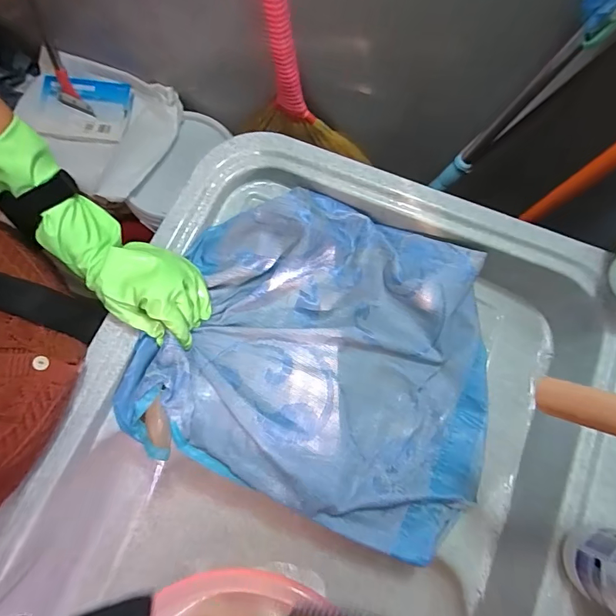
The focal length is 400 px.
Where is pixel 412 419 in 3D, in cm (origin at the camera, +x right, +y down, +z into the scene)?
(12.3, 13.1, 46.8)

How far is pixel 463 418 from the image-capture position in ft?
1.535

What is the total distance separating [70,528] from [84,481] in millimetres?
59

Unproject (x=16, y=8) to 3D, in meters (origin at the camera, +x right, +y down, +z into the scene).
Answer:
(-0.699, -0.717, 0.953)

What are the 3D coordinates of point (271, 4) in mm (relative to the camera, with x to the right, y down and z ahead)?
(-56, -466, 612)

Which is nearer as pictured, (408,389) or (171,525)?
(408,389)

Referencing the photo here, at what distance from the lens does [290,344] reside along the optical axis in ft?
1.526

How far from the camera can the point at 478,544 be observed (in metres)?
0.455

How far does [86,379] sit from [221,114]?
2.745 feet

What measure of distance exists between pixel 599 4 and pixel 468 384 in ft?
1.298

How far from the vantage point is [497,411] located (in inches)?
19.54

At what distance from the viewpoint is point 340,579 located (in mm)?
524

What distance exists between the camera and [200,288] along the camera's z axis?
1.457ft

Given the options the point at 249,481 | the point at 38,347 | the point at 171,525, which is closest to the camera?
the point at 38,347

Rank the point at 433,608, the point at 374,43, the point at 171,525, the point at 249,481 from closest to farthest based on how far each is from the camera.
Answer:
the point at 249,481 → the point at 433,608 → the point at 171,525 → the point at 374,43

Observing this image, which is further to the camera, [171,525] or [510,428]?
[171,525]

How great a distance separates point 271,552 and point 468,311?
0.417 metres

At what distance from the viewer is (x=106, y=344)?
41.9cm

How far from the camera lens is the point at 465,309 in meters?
0.470

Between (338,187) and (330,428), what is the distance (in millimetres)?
283

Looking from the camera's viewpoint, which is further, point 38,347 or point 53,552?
point 53,552

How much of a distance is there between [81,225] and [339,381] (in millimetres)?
313

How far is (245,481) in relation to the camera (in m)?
0.444
